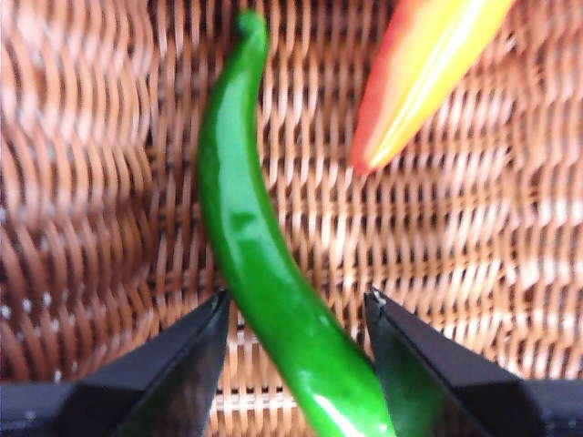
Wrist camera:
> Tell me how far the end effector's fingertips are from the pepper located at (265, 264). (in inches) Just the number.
0.8
